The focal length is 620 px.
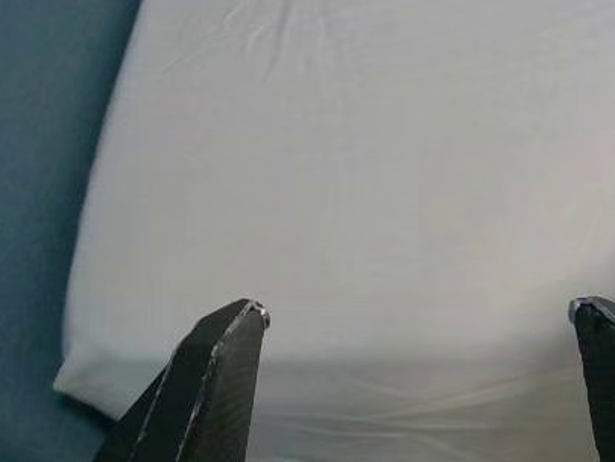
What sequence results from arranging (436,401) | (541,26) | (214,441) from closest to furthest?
(214,441), (436,401), (541,26)

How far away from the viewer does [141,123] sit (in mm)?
464

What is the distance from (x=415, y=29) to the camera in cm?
45.6

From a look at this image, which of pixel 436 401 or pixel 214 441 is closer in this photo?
pixel 214 441

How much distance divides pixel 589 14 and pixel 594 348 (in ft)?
1.30

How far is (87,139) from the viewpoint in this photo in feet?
1.60

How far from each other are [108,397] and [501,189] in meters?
0.27

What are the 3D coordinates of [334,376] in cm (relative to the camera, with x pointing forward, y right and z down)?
(33.6, 1.6, 7.9)

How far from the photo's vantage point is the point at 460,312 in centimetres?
32.7

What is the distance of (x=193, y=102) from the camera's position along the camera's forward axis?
0.46 metres

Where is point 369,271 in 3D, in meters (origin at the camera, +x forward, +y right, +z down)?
(0.352, 0.036, 0.023)

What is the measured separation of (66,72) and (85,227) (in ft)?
0.40

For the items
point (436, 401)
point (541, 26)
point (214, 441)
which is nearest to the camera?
point (214, 441)

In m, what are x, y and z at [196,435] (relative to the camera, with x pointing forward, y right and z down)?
(0.077, -0.014, 0.025)

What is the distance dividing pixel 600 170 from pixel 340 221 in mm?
158

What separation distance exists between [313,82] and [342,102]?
32mm

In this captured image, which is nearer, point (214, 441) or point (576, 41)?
point (214, 441)

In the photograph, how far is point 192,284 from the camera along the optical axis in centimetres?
37.7

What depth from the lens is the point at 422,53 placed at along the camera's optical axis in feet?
1.44

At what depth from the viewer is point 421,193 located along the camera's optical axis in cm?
37.2

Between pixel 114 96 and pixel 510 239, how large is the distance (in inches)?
12.71

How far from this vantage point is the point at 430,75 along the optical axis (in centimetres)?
42.6

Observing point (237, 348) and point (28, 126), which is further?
point (28, 126)
